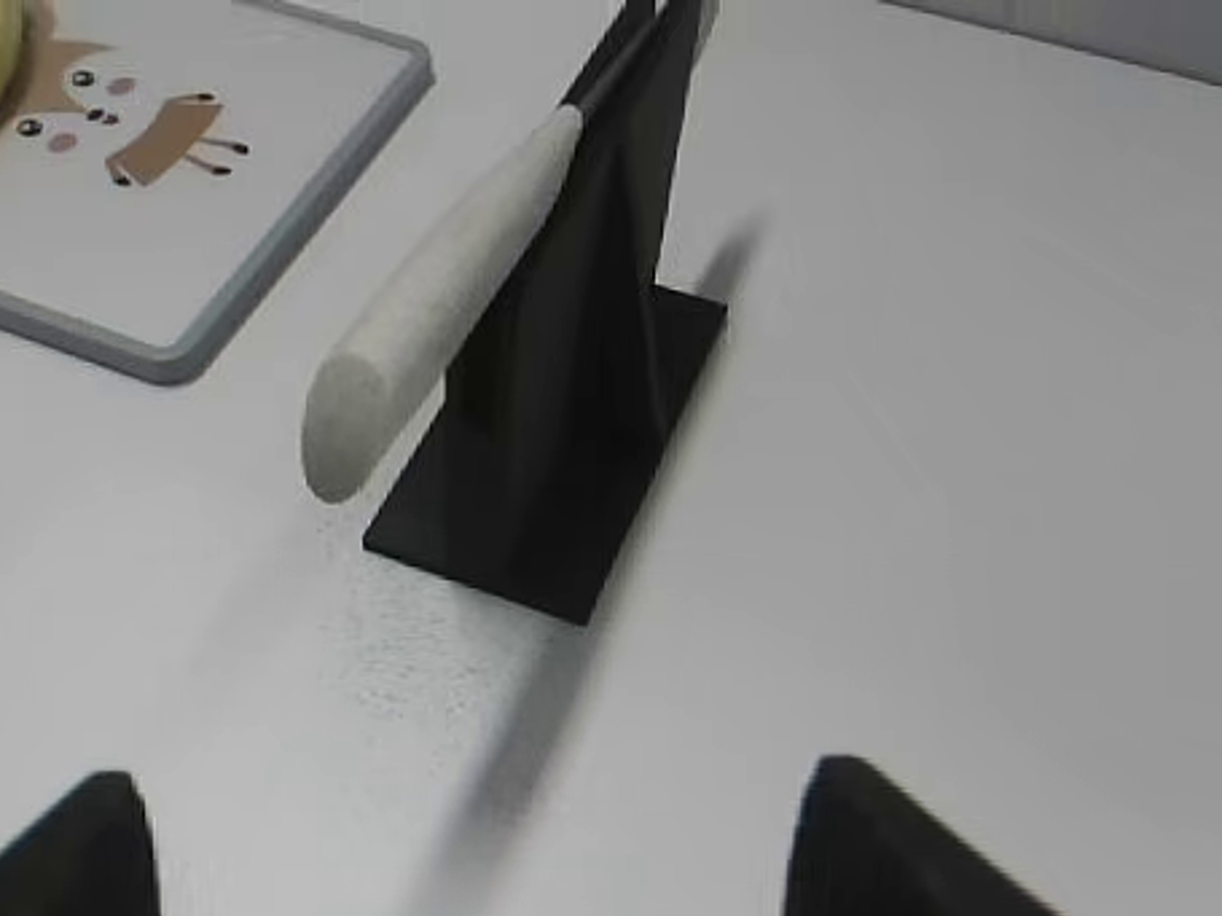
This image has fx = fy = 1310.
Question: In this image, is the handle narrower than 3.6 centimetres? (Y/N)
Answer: Y

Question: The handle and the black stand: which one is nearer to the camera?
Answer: the handle

